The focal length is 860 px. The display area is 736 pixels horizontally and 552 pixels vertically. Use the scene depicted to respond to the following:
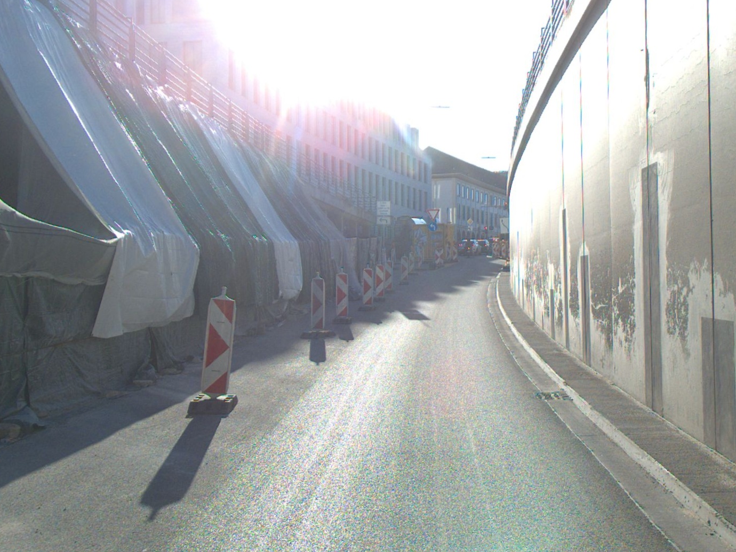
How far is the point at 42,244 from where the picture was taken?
29.0ft

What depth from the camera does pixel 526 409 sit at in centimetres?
962

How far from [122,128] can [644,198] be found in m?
8.52

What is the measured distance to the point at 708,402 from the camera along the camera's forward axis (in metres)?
7.17

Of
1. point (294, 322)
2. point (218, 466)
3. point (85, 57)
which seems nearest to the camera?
point (218, 466)

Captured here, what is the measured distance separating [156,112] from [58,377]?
877 centimetres

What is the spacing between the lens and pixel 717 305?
22.8 ft

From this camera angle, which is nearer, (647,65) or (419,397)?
(647,65)

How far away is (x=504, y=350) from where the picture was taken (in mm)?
15929

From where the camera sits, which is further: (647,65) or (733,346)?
(647,65)

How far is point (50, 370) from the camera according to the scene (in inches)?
371

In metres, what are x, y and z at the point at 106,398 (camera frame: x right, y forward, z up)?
(-3.09, 10.40, -1.38)

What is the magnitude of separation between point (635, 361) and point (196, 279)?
23.3 feet

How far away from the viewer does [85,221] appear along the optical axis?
10.9 metres

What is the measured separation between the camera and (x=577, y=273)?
45.0 feet

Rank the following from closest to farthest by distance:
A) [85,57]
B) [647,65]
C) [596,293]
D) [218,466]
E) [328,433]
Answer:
[218,466] → [328,433] → [647,65] → [596,293] → [85,57]

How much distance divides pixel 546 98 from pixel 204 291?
7.81 metres

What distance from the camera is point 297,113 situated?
74.4 metres

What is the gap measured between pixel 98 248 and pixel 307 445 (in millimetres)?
3673

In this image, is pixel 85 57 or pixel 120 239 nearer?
pixel 120 239

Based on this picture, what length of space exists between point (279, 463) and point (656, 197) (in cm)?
462

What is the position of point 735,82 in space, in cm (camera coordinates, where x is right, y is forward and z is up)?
(279, 639, 140)

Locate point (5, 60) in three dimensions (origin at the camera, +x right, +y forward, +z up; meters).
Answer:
(-4.61, 11.28, 2.62)
